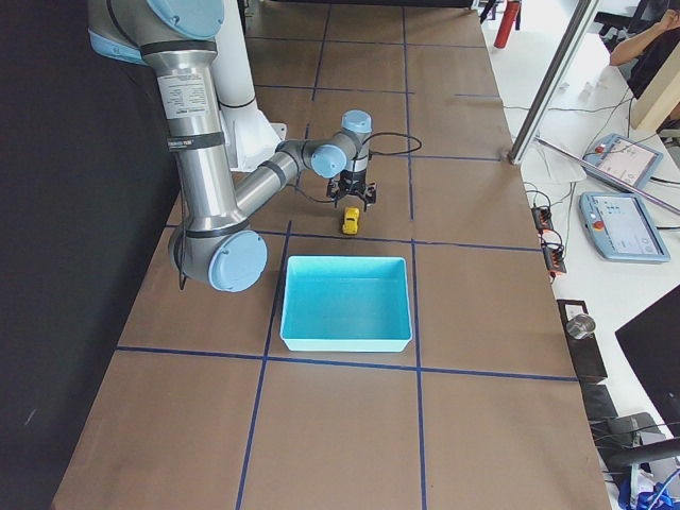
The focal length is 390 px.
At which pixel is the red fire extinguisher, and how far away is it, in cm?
(510, 16), 195.6 cm
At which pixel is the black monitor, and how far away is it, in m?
(650, 340), 0.903 m
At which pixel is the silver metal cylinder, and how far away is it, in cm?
(582, 325), 109.1 cm
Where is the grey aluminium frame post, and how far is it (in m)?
(580, 17), 1.026 m
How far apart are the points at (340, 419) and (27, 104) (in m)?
0.941
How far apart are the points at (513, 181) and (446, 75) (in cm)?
67.8
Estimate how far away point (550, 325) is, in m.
1.076
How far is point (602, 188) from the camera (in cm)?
149.9
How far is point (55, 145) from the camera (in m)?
0.862
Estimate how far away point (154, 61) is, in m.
0.591
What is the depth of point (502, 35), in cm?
206.7
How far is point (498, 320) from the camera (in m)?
1.086
